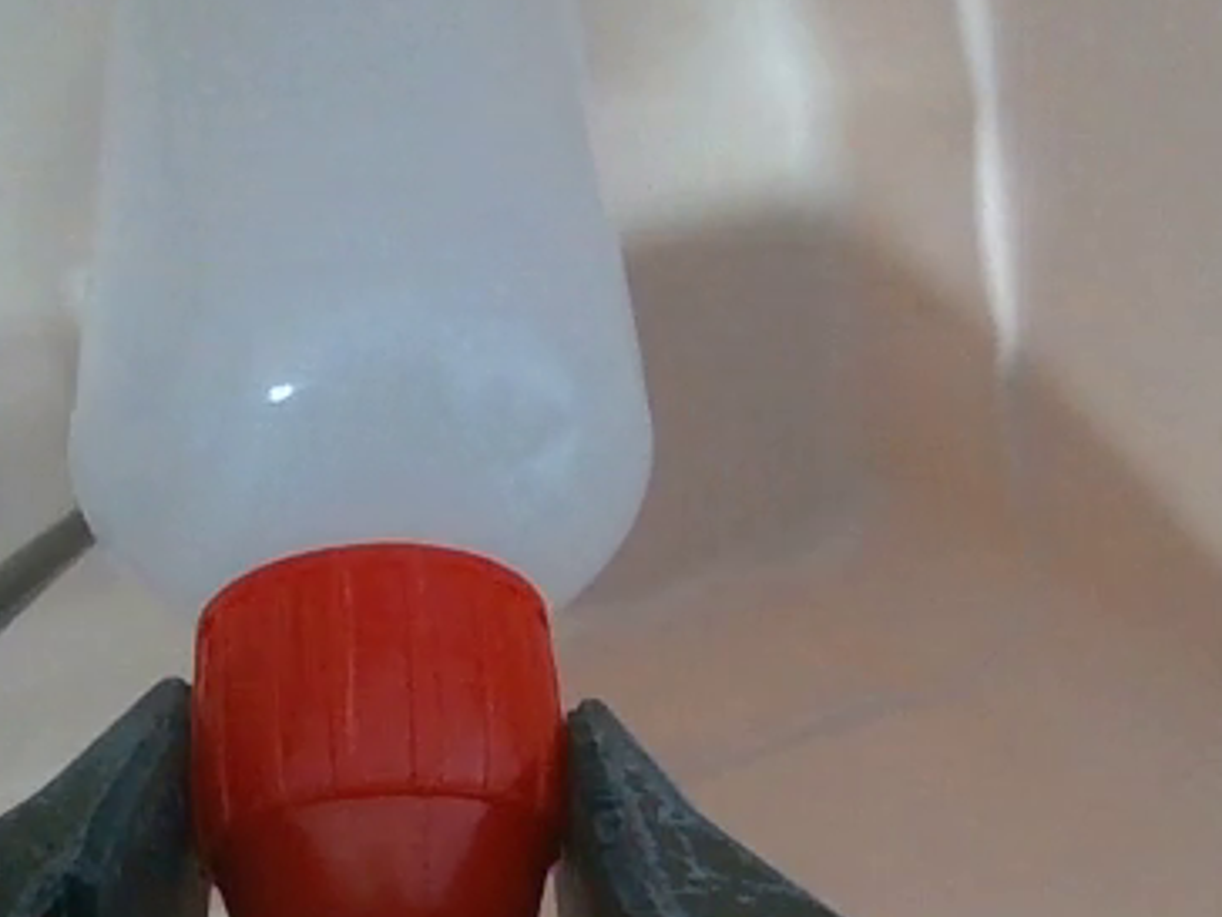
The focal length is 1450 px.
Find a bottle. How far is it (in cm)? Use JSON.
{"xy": [357, 381], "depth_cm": 12.1}
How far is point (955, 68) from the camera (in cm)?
23.9
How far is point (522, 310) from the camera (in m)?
0.128
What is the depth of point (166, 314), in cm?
12.6
